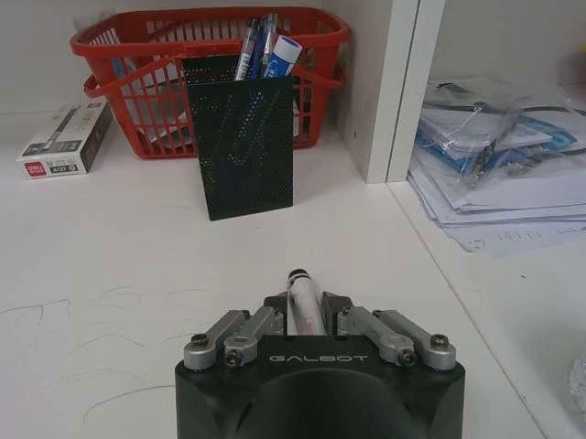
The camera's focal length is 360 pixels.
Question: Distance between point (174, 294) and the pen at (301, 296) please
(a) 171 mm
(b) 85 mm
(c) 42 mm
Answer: (b)

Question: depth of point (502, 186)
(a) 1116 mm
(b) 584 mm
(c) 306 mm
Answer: (c)

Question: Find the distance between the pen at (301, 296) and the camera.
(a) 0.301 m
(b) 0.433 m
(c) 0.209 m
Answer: (c)

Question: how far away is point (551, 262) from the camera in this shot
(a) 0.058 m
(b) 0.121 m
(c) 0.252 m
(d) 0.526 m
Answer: (c)

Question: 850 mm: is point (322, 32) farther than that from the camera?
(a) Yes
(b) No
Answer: (b)

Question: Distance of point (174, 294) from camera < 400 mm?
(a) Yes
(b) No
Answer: (a)

